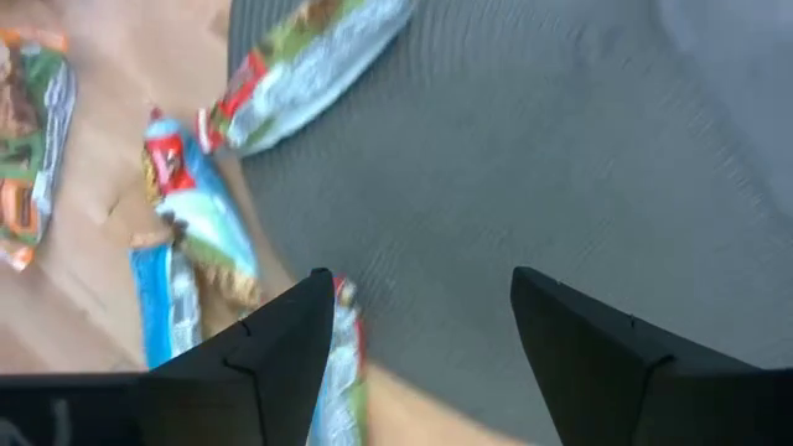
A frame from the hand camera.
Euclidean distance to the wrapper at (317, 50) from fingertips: 13.3 centimeters
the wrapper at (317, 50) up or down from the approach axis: up
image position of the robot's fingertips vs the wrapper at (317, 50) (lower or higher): lower
